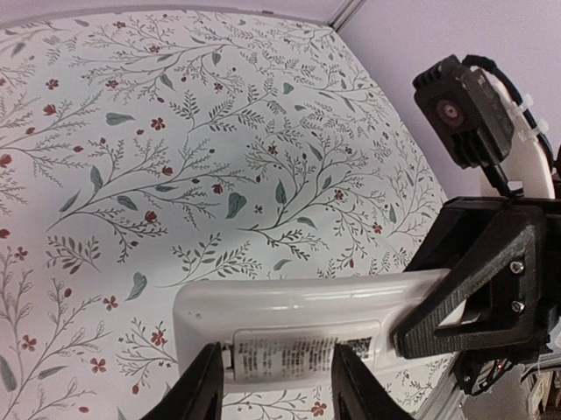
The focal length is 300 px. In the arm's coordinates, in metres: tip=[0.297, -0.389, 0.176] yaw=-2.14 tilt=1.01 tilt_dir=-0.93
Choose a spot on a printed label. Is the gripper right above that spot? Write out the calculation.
Printed label: pixel (287, 353)
Going straight down, the gripper lands at: (272, 359)
Error right in the image ≈ 0.006 m
Error up in the image ≈ 0.002 m
Image right, in the arm's axes = (cos(yaw), sin(yaw)) = (cos(-2.14), sin(-2.14)) = (-0.539, -0.842)
Image up, in the arm's axes = (-sin(yaw), cos(yaw)) = (0.842, -0.539)
Move = error right × image right + error up × image up = 0.006 × (-0.539, -0.842) + 0.002 × (0.842, -0.539) = (-0.002, -0.006) m
New position = tip + move = (0.297, -0.389) + (-0.002, -0.006) = (0.295, -0.395) m
Distance to move = √((-0.002)² + (-0.006)²) = 0.006 m
Lined up (within 0.02 m)? 0.006 < 0.02, so yes
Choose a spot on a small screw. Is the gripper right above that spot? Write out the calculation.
Small screw: pixel (517, 266)
Going straight down, the gripper lands at: (272, 359)
Error right in the image ≈ 0.092 m
Error up in the image ≈ 0.028 m
Image right, in the arm's axes = (cos(yaw), sin(yaw)) = (cos(-2.14), sin(-2.14)) = (-0.539, -0.842)
Image up, in the arm's axes = (-sin(yaw), cos(yaw)) = (0.842, -0.539)
Move = error right × image right + error up × image up = 0.092 × (-0.539, -0.842) + 0.028 × (0.842, -0.539) = (-0.026, -0.093) m
New position = tip + move = (0.297, -0.389) + (-0.026, -0.093) = (0.271, -0.482) m
Distance to move = √((-0.026)² + (-0.093)²) = 0.097 m
Lined up (within 0.02 m)? 0.097 ≥ 0.02, so no
